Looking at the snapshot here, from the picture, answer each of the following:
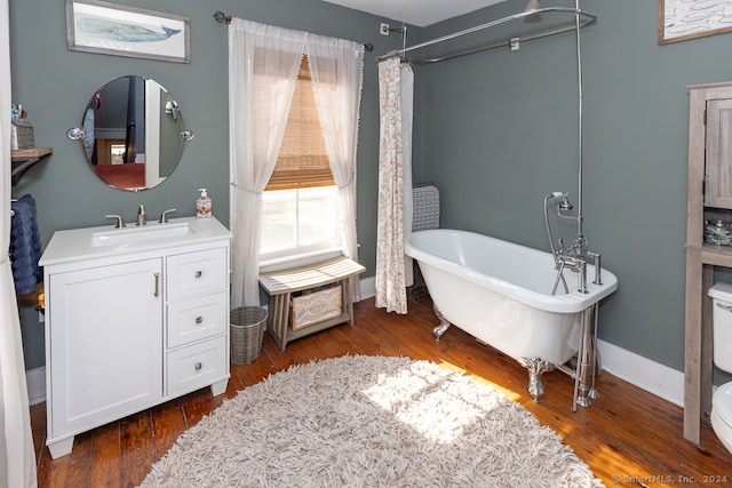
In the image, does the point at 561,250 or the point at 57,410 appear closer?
the point at 57,410

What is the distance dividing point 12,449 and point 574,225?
3121mm

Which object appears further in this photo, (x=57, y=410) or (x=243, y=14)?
(x=243, y=14)

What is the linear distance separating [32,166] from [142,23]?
101cm

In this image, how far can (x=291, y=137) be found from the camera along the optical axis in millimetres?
3143

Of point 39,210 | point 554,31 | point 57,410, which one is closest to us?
point 57,410

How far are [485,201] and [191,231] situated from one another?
2.26 meters

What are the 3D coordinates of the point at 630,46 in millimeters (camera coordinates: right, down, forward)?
(1539, -1150, 2449)

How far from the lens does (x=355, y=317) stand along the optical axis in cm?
349

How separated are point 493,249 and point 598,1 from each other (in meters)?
1.73

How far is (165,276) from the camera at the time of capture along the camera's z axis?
2.12m

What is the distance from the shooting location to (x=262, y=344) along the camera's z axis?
3.02 meters

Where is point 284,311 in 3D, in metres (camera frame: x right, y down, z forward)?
(-0.57, 0.47, 2.92)

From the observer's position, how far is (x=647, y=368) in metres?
2.53

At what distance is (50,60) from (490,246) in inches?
118

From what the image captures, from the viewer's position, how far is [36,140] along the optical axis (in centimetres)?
225

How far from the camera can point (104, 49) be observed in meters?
2.35

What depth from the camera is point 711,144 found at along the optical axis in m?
1.90

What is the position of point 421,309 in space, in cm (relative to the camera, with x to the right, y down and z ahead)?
(49, 57, 369)

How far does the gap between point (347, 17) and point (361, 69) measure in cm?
40

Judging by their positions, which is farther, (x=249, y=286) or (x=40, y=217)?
(x=249, y=286)

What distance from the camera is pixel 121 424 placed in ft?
7.13

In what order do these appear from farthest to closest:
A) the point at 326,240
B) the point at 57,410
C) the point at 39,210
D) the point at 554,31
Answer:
the point at 326,240
the point at 554,31
the point at 39,210
the point at 57,410
